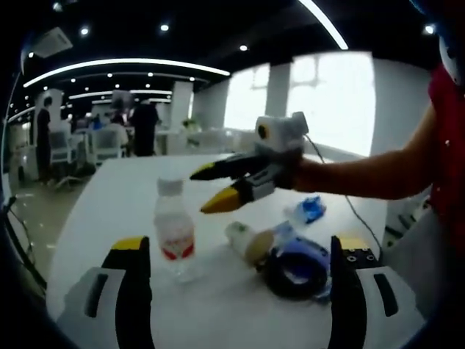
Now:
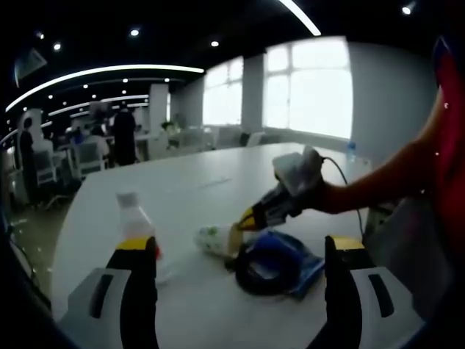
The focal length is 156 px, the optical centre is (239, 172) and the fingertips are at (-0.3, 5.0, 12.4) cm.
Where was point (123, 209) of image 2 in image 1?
[161, 197]
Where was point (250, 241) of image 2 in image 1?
[279, 245]
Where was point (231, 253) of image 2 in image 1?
[261, 256]
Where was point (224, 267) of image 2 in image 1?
[254, 268]
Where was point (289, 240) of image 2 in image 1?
[315, 247]
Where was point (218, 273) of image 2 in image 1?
[247, 275]
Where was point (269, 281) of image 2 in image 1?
[299, 285]
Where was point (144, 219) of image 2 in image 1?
[184, 211]
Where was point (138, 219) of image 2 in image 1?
[176, 210]
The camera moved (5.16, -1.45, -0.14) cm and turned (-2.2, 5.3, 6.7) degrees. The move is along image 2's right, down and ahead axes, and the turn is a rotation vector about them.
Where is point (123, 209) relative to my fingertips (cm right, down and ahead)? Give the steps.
Match in image 1: (161, 197)
Lens distortion: too large to triangulate
Estimated depth: about 15.5 cm
Right of the camera: about -14.7 cm
Down from the camera: about 4.8 cm
Offset = (right, down, depth) - fingertips = (-14.7, 4.8, 15.5) - (-0.3, 5.0, 12.4) = (-14.4, -0.2, 3.1) cm
If I closed now, would that point be between the fingertips? no
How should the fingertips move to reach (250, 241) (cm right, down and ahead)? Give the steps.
Match in image 1: (279, 245)
Lens distortion: too large to triangulate
Estimated depth: about 31.8 cm
Right of the camera: about 2.4 cm
Down from the camera: about 15.1 cm
Offset = (right, down, depth) - fingertips = (2.4, 15.1, 31.8) - (-0.3, 5.0, 12.4) = (2.7, 10.1, 19.4) cm
If I closed now, would that point be between the fingertips? no
